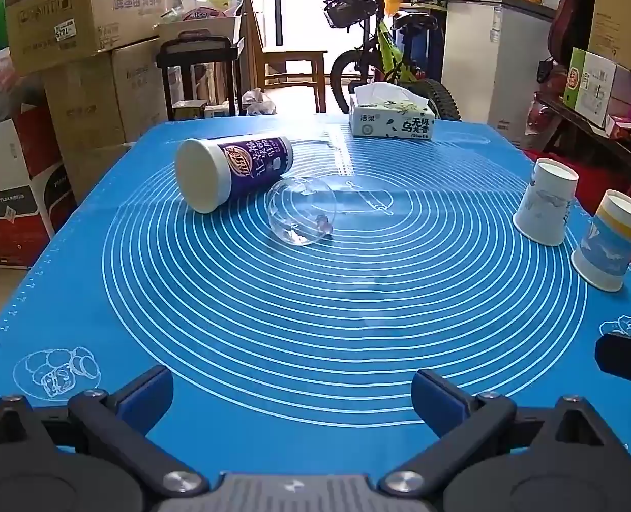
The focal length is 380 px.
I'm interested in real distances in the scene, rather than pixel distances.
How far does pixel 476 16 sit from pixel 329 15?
2.188ft

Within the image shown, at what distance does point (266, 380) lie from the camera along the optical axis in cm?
23.6

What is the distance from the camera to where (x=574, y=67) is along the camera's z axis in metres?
0.918

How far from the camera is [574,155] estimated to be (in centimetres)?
113.2

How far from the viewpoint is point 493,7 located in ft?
3.883

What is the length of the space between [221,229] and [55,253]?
192 mm

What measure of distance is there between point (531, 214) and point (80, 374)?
17.89 inches

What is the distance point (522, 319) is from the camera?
27.9cm

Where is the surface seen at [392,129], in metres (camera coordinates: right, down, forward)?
(0.127, -0.209, 0.593)

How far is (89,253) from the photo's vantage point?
34.5 centimetres

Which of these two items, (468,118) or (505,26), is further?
(468,118)

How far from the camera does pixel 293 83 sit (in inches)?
79.20

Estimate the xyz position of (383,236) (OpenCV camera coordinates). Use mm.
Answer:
(67, -19, 370)

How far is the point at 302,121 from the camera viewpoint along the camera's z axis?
66.6cm

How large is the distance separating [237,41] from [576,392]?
1061mm

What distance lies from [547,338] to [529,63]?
146.6 cm

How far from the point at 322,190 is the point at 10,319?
1.201 feet

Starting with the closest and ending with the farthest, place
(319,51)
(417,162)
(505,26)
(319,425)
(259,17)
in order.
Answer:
(319,425), (417,162), (505,26), (319,51), (259,17)

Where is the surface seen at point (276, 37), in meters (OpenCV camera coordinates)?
(-0.308, -1.865, 2.834)

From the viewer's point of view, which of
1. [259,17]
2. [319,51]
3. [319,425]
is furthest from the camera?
[259,17]

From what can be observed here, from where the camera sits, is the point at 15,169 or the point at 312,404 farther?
the point at 15,169

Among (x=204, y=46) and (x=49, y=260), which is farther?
(x=204, y=46)

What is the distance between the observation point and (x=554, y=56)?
3.556ft
